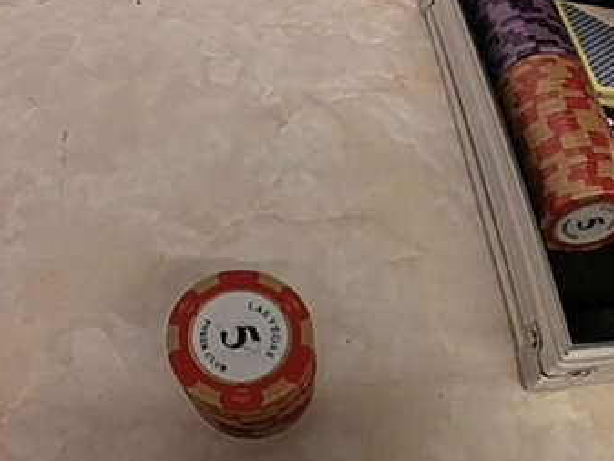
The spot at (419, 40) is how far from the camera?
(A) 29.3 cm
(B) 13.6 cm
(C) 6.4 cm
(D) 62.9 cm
A
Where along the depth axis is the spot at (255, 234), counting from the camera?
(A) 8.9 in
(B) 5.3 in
A
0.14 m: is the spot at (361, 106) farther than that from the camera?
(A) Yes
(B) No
A
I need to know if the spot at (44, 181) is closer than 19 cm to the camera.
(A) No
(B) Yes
A
